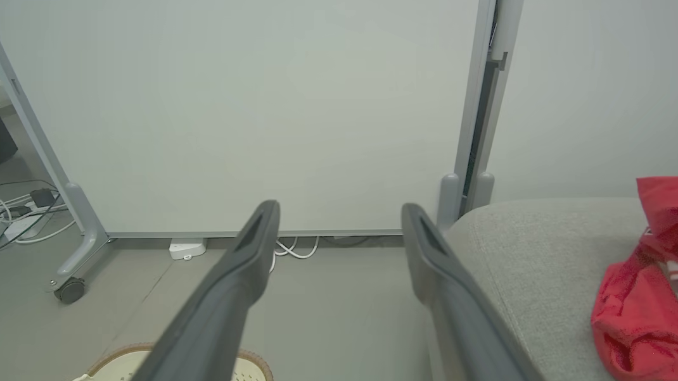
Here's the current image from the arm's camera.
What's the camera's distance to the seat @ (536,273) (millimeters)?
305

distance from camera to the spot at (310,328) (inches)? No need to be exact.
26

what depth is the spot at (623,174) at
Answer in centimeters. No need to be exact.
69

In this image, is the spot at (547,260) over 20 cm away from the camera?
yes

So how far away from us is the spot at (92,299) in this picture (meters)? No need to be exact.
0.77

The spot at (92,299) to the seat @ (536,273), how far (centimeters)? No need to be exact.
97

